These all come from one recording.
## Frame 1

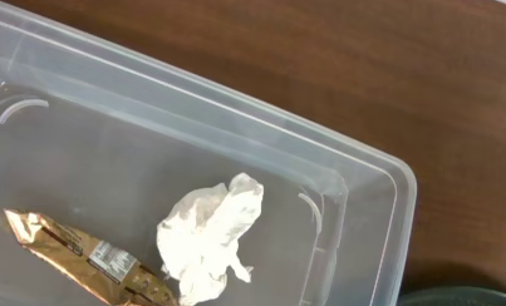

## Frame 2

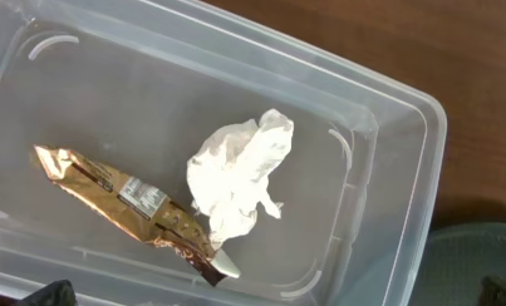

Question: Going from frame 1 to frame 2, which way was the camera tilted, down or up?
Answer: Down

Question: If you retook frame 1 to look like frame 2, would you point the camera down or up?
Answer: Down

